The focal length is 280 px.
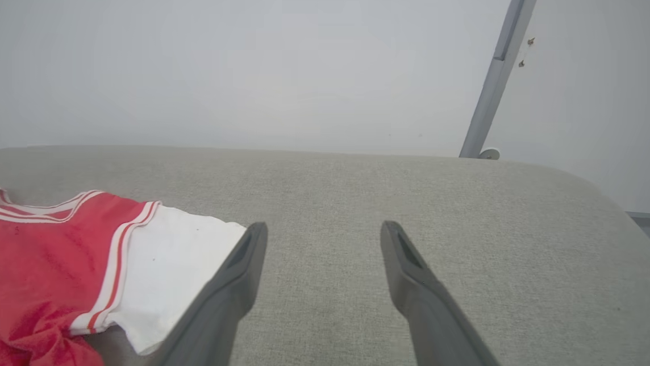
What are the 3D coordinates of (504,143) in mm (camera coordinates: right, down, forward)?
(410, -90, 646)

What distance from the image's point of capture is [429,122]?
569 mm

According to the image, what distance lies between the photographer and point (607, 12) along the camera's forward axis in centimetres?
47.0

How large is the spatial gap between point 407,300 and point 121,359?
23.6 centimetres

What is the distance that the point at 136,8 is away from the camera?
0.454 metres

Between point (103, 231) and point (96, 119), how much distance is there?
1.517ft

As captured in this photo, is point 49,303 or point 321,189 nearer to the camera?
point 49,303

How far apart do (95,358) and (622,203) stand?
1078mm

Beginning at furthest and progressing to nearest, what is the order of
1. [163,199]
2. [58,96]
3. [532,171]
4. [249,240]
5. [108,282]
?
[58,96] → [532,171] → [163,199] → [108,282] → [249,240]

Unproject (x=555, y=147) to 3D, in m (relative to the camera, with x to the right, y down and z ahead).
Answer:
(0.528, -0.081, 0.642)

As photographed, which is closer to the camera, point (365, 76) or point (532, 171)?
point (532, 171)

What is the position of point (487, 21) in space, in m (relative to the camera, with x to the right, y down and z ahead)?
(0.266, -0.264, 0.454)

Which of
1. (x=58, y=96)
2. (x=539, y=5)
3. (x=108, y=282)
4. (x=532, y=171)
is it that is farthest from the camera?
(x=58, y=96)

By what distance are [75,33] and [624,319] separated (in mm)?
845

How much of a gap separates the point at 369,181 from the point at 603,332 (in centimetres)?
25.3

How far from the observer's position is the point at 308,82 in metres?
0.530

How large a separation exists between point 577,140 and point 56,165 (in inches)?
39.93

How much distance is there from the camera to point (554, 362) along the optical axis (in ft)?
0.669

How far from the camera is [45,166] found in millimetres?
423

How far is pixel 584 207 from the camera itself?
1.137ft

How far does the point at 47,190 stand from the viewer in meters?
0.362

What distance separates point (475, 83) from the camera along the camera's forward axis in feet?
1.700

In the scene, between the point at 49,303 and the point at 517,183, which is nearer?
the point at 49,303
